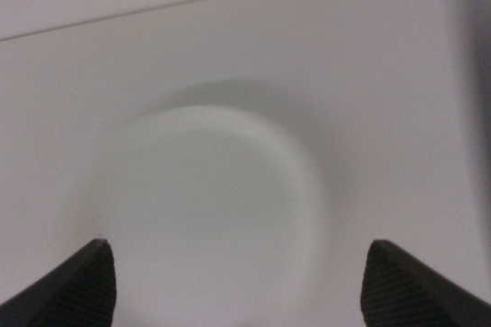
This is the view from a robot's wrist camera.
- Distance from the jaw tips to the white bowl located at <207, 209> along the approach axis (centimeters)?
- 17.5 cm
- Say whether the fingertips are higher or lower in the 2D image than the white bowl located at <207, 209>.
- Lower
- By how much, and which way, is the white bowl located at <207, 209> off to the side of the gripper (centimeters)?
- Left: 1.2 cm
